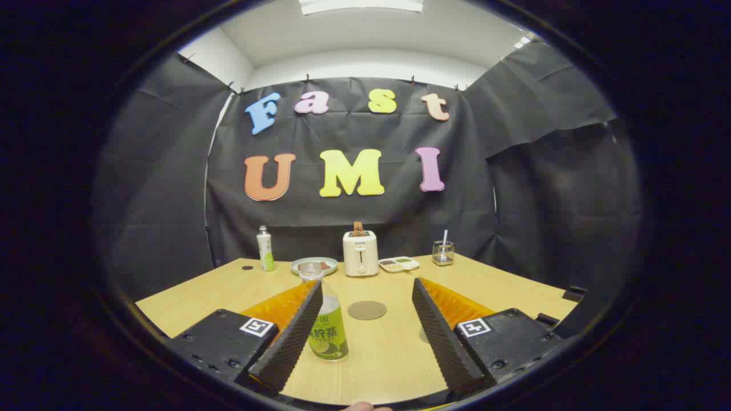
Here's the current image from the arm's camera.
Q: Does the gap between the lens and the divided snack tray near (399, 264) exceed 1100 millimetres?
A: no
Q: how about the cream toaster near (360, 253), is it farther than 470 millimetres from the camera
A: yes
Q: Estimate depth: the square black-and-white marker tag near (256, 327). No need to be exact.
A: About 57 millimetres from the camera.
